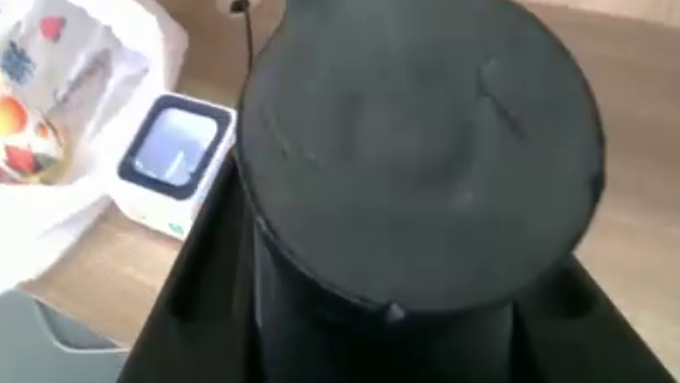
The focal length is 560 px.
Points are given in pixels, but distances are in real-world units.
Straight-line distance, point (x=47, y=347) to point (x=629, y=117): 128 centimetres.
Straight-line distance, point (x=155, y=186) to point (x=603, y=253): 37 centimetres.
Straight-line distance, point (x=644, y=208) to point (x=579, y=364): 44 centimetres.
Judging by eye, point (x=629, y=117) is 50 centimetres from the camera.
Between point (x=47, y=347) and point (x=155, y=186), the greater distance from the camera belongs to point (x=47, y=347).
Depth-wise, point (x=48, y=122) exceeds point (x=603, y=253) by 11 centimetres.
Point (x=579, y=364) appears at a camera distance of 8 centimetres.
